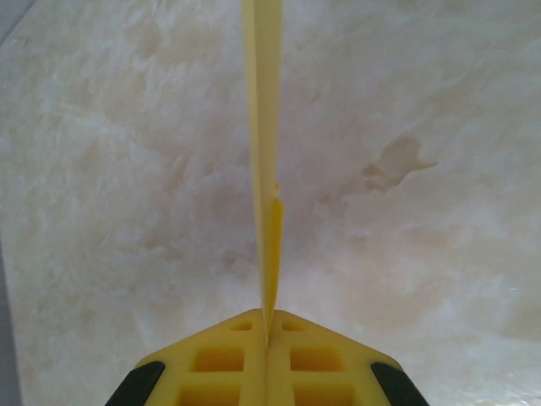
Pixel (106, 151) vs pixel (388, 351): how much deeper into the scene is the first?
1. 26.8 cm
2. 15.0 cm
2
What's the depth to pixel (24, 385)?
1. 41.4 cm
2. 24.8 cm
1
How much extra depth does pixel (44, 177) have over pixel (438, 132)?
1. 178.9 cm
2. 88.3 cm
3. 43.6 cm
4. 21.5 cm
4
